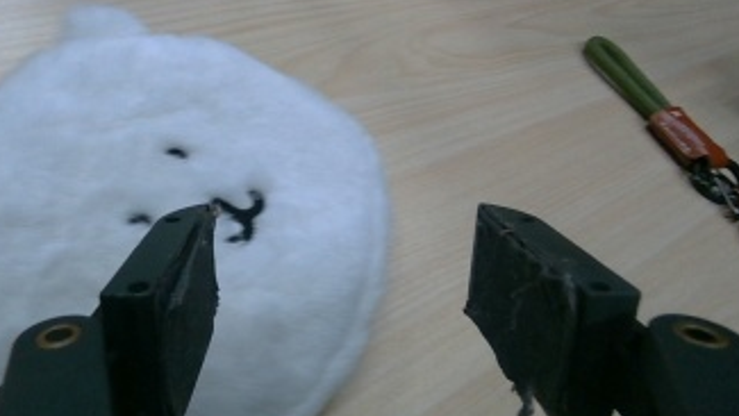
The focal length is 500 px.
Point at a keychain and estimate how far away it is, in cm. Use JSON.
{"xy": [717, 176], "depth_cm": 24.5}
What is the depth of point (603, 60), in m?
0.289
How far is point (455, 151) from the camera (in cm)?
22.3
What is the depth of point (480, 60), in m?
0.272
